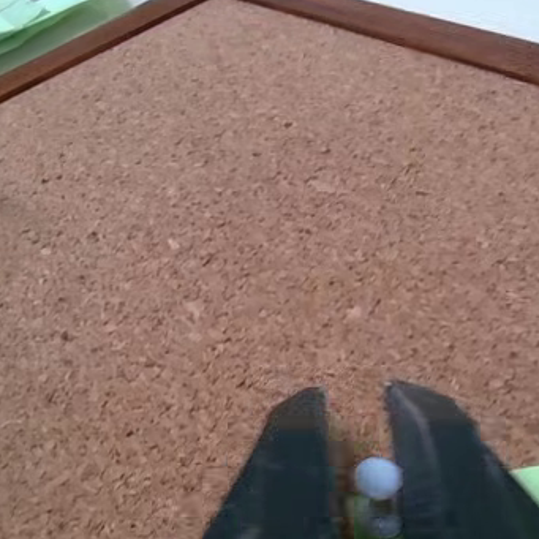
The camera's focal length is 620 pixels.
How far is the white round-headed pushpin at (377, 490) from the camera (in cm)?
9.4
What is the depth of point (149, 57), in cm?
23.6
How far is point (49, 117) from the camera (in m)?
0.215
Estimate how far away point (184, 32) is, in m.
0.247
